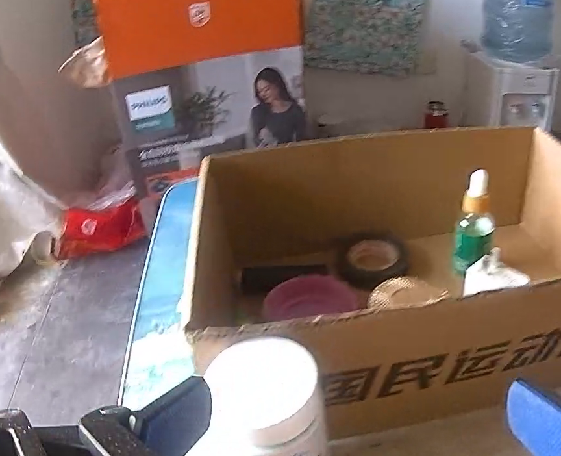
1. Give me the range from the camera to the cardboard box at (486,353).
about 25.8cm
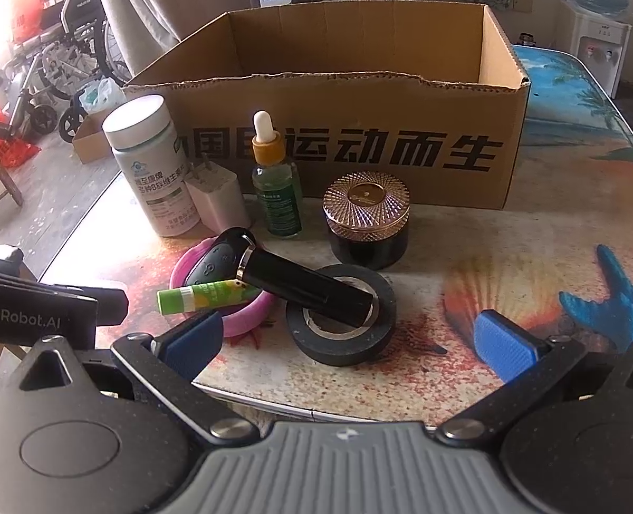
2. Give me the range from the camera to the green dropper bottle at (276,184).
about 27.3cm
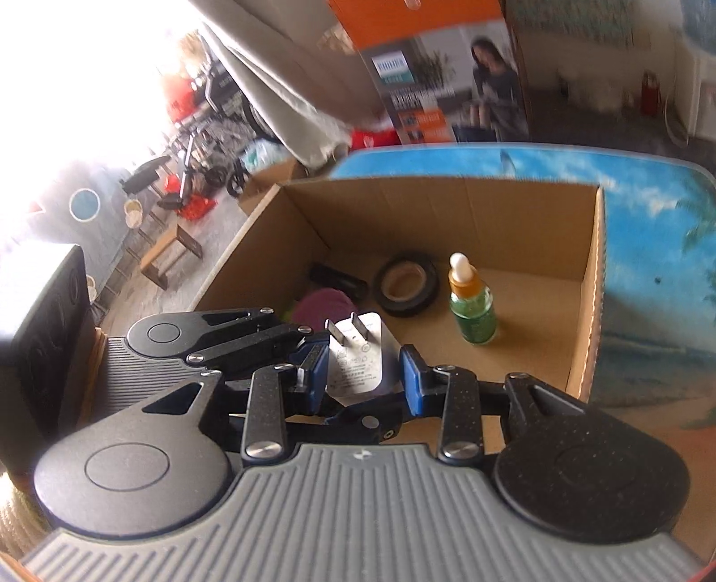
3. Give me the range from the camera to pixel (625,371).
about 21.2cm
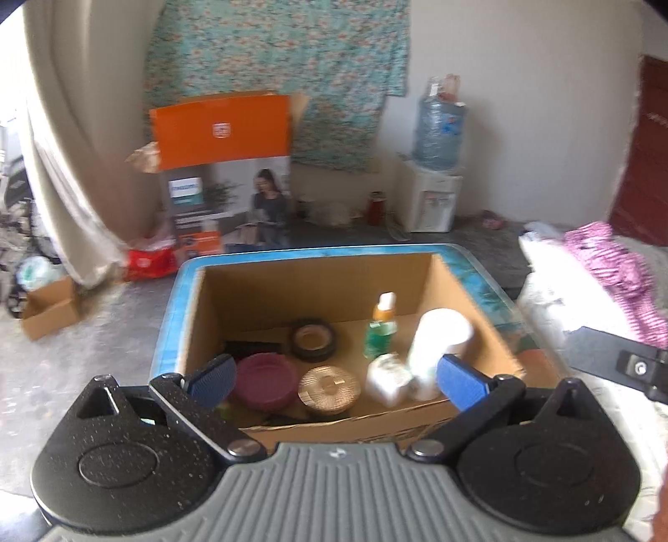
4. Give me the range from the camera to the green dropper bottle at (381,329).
about 38.3cm
